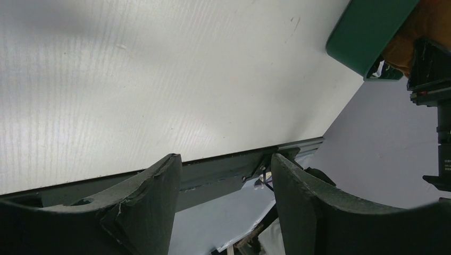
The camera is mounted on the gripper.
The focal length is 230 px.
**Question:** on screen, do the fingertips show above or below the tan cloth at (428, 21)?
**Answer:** Below.

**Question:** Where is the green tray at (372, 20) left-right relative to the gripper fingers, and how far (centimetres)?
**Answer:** Right by 20.5cm.

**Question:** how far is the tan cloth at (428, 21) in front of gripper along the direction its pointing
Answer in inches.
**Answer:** 9.9in.

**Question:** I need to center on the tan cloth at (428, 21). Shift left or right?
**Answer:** Right.

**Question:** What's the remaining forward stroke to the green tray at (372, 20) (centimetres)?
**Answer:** 25.9cm.

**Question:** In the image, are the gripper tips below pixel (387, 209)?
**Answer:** No.

